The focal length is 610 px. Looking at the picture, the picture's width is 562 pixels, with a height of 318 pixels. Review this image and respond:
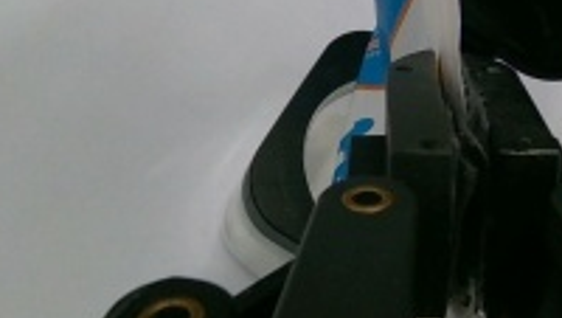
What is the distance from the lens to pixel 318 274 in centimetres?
6.5

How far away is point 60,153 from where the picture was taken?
24.9cm

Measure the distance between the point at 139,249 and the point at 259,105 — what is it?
75 mm

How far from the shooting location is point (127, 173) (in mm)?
252

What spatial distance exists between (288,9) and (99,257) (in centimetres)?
13.3

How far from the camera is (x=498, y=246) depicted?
0.268 ft

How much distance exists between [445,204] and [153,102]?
19.6cm

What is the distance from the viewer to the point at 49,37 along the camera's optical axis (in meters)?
0.26

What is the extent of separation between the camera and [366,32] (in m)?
0.19

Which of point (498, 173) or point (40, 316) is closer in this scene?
point (498, 173)

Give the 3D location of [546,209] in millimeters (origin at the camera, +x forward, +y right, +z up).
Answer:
(77, 35, -7)

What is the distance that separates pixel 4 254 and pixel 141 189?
0.163 ft

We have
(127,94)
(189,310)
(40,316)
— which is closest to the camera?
(189,310)

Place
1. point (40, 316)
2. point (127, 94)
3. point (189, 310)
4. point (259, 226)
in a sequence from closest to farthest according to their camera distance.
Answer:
point (189, 310) < point (259, 226) < point (40, 316) < point (127, 94)

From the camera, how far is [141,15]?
271 mm

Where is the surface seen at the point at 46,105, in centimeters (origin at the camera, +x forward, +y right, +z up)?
(25.3, -8.9, 2.2)

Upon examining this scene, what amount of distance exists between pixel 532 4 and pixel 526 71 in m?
0.03

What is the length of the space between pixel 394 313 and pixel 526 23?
0.15 metres

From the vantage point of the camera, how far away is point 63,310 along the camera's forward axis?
234mm

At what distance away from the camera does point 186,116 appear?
10.32 inches

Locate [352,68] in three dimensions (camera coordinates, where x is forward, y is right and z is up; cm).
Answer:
(19.0, 2.3, 2.8)

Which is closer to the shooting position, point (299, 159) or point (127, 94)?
point (299, 159)

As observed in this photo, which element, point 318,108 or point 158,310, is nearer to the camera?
point 158,310
